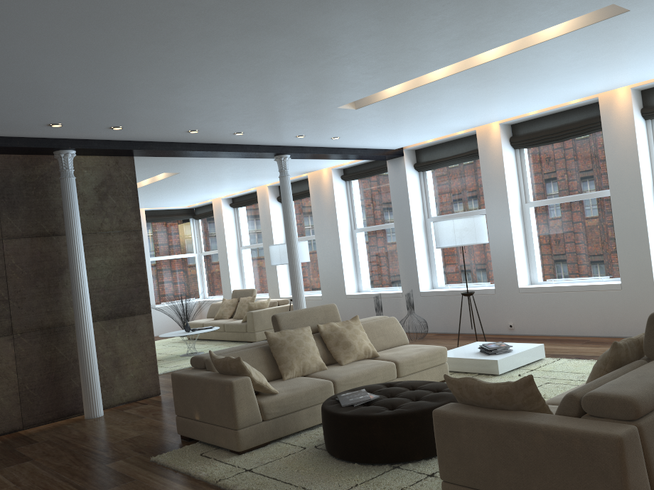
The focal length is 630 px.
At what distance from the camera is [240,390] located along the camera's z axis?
4.82 m

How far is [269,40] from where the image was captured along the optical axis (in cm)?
443

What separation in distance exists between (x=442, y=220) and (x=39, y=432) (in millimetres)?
5219

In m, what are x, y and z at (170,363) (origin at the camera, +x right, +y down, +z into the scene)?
(-2.47, 1.88, 10.05)

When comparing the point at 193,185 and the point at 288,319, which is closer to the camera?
the point at 288,319

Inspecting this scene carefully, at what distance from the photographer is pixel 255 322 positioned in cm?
1129

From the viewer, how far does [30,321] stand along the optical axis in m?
6.77

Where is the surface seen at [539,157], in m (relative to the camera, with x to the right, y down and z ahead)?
(2.98, -1.23, 8.79)

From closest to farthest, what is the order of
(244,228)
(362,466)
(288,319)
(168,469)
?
1. (362,466)
2. (168,469)
3. (288,319)
4. (244,228)

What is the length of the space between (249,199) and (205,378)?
9.36 m

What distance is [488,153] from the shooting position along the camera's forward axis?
9.00m

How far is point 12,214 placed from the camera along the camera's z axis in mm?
6745

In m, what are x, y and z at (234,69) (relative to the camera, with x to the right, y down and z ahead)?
(-0.73, -1.39, 5.00)

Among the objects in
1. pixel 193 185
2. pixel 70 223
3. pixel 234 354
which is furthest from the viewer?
pixel 193 185

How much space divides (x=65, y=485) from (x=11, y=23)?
10.5 ft

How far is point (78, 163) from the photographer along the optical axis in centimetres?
724

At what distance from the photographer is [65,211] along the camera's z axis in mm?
6856

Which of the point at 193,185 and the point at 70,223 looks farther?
the point at 193,185

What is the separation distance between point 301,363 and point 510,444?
2971 millimetres

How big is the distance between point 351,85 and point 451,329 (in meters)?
5.08

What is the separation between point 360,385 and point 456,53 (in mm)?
2981

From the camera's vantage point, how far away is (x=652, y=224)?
7.50m

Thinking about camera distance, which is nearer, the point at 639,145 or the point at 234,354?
the point at 234,354
